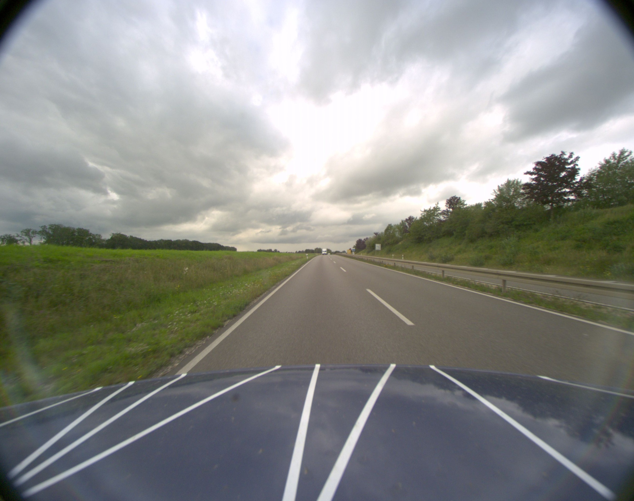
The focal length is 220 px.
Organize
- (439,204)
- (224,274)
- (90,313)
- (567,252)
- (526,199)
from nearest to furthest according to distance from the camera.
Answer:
(90,313)
(224,274)
(567,252)
(526,199)
(439,204)

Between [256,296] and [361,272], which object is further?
[361,272]

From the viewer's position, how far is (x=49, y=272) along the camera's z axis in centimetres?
639

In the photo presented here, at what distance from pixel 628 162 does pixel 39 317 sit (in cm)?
5055

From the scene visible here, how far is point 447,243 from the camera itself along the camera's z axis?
1610 inches

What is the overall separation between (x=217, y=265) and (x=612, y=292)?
15764 millimetres

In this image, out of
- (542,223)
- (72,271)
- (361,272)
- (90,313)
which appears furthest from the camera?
(542,223)

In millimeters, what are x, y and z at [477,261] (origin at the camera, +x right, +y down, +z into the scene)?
(18979, 990, 26564)

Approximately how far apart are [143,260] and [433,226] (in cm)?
5397

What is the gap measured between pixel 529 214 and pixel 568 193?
12.4ft

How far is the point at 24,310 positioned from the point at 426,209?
2338 inches

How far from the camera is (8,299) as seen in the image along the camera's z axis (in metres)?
4.77

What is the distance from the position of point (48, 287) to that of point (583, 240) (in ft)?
106

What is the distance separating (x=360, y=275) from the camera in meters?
14.2

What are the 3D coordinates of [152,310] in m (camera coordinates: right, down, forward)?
(-5.19, 1.79, 6.97)

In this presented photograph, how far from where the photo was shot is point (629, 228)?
17456 millimetres

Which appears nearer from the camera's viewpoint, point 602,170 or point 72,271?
point 72,271

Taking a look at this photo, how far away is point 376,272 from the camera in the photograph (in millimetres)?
16004

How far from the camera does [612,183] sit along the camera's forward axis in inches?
990

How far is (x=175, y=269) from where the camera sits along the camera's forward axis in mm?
10849

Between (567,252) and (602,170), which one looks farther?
(602,170)

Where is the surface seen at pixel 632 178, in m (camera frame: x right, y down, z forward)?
(33.32, -7.82, 23.57)

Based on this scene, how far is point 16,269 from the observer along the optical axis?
231 inches
